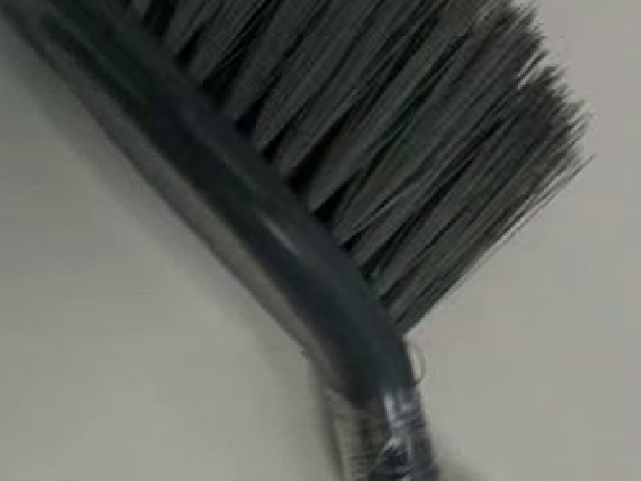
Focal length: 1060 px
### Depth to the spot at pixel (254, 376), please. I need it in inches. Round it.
That's 9 inches.

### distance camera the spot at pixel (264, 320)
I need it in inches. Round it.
That's 9 inches.

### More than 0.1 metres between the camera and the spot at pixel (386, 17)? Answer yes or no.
Yes

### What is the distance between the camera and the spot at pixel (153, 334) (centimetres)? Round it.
The depth is 23 centimetres.

